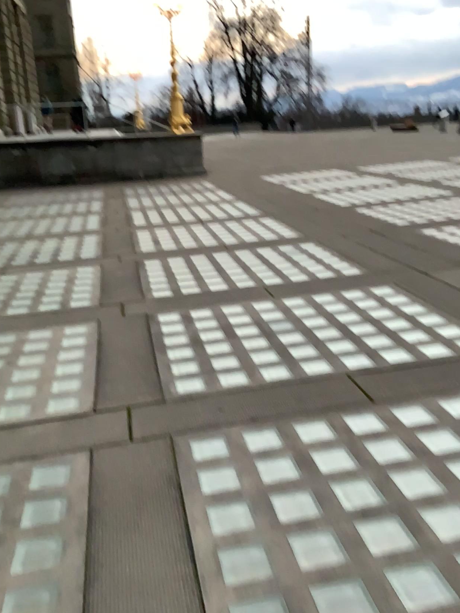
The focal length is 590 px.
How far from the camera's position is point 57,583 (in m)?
2.07

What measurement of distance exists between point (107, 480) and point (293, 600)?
1.09 m

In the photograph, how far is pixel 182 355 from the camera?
4.15 meters

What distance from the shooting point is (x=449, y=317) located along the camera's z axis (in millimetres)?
4672

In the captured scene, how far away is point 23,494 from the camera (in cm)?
264

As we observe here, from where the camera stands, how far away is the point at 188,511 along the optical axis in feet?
7.78

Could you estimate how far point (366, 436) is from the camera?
9.54 feet

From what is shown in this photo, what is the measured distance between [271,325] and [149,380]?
1.05 meters

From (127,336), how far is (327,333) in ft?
4.75

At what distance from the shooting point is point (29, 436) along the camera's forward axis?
3034mm

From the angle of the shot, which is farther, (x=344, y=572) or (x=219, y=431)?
(x=219, y=431)

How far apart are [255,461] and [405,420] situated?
860 mm

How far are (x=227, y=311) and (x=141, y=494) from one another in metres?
2.20

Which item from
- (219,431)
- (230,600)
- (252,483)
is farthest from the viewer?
(219,431)

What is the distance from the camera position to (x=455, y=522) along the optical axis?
2.36 meters

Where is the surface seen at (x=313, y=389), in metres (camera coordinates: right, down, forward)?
(0.48, 0.47, 3.40)

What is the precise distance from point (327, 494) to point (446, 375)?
1.56m

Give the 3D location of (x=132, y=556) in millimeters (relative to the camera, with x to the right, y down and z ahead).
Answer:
(-358, 920, 2206)

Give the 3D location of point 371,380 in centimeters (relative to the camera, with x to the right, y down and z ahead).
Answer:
(83, 44, 349)

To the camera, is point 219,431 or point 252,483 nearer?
point 252,483

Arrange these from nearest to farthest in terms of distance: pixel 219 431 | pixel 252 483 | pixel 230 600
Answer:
pixel 230 600, pixel 252 483, pixel 219 431

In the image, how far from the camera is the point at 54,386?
3808 mm
